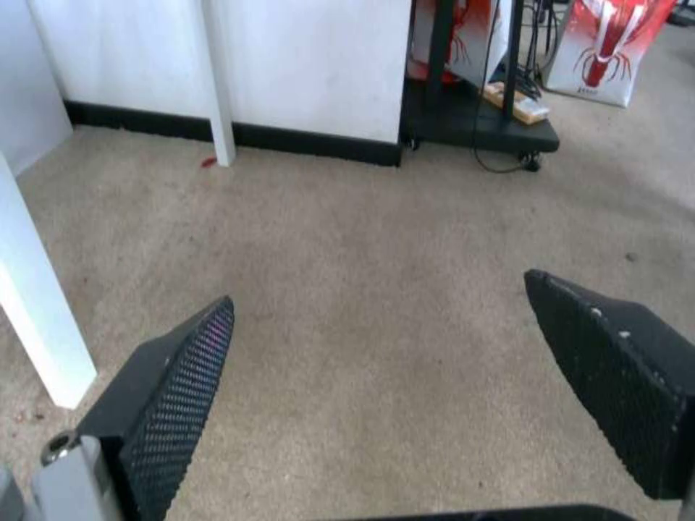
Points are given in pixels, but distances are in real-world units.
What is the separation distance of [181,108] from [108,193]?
257mm

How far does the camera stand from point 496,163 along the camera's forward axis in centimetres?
98.1

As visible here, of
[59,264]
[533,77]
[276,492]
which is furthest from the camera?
[533,77]

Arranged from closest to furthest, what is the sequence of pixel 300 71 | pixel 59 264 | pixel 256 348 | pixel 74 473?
1. pixel 74 473
2. pixel 256 348
3. pixel 59 264
4. pixel 300 71

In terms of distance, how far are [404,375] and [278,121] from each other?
2.008 feet

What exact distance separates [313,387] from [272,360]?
75 mm

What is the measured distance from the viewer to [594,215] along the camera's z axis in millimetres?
850

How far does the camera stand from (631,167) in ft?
3.355

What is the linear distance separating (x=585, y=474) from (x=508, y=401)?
11.0 cm

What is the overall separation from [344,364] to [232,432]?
0.581 ft

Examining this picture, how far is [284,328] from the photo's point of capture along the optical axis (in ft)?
1.913

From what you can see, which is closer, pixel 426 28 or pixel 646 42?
pixel 426 28

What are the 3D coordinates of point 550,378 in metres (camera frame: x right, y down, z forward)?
(0.318, 0.129, 0.554)

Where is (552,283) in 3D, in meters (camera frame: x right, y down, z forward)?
(0.059, 0.003, 0.102)

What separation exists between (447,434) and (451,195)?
50.0 centimetres

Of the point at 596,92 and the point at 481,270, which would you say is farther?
the point at 596,92

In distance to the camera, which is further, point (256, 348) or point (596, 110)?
point (596, 110)

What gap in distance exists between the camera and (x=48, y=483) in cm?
6.3

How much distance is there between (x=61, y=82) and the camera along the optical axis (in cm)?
91.8

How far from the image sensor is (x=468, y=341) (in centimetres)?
58.9

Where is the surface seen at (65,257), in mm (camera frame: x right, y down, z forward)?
(-544, -18, 659)

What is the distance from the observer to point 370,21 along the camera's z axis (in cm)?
76.6

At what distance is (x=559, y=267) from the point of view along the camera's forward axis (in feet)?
2.364
